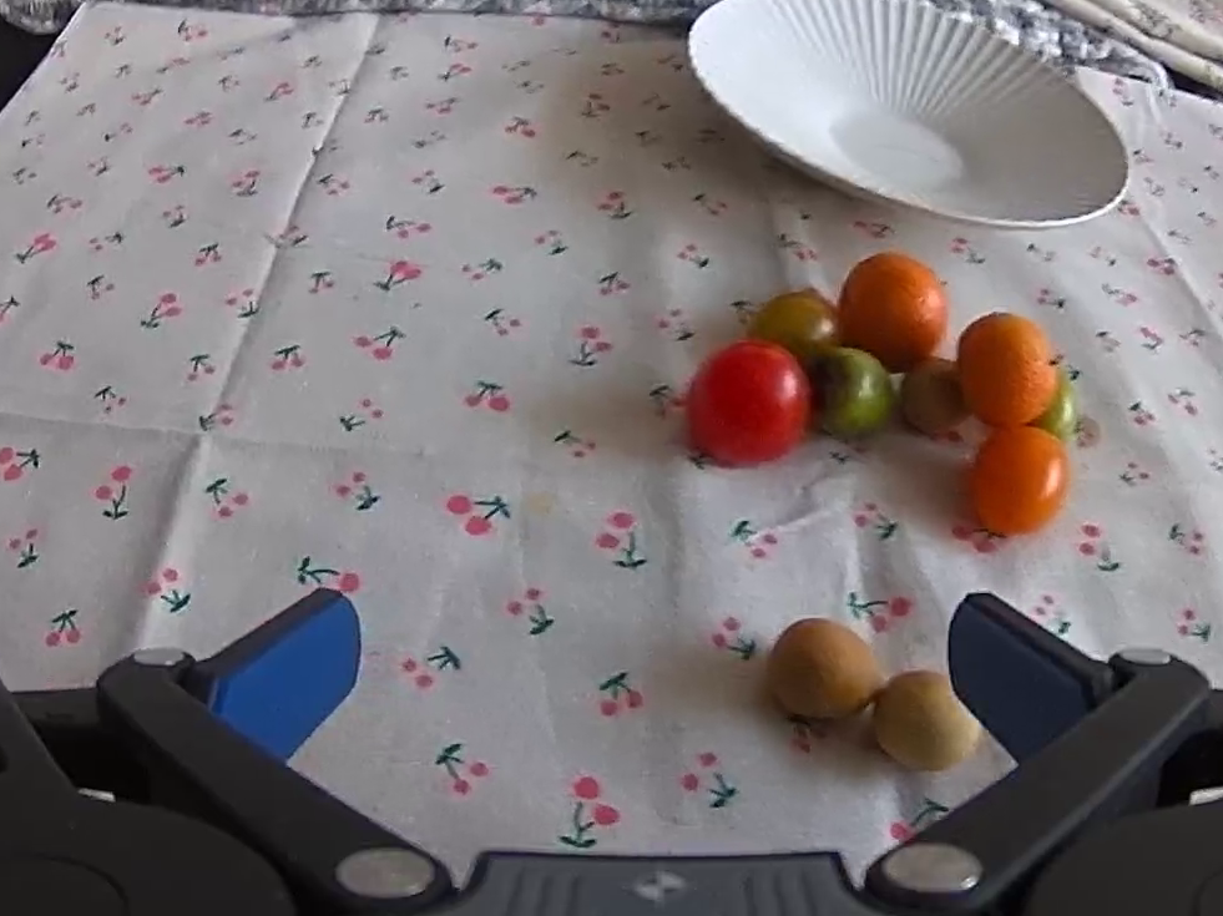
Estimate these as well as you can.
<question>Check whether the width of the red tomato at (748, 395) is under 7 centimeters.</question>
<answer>Yes</answer>
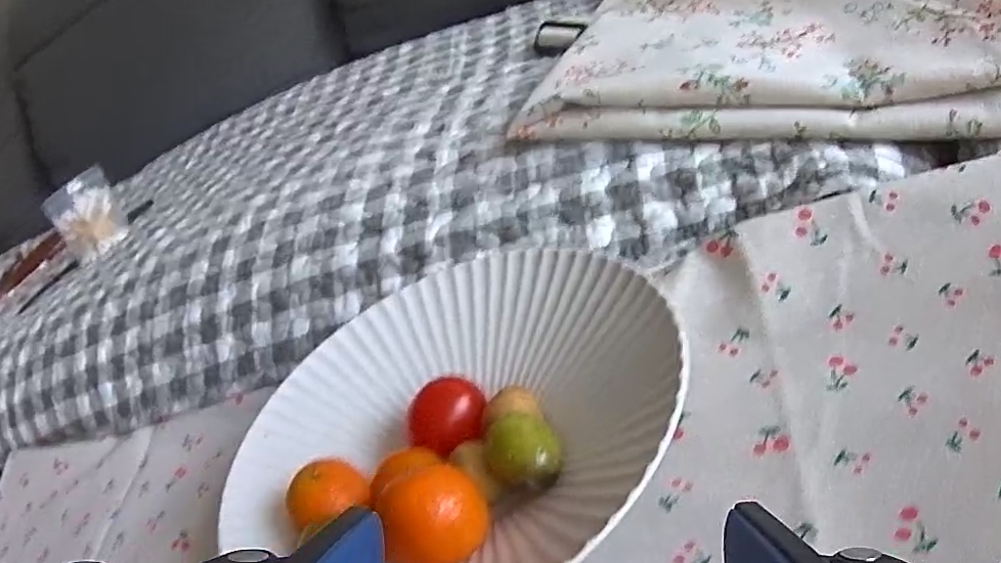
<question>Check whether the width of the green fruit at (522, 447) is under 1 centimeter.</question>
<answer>No</answer>
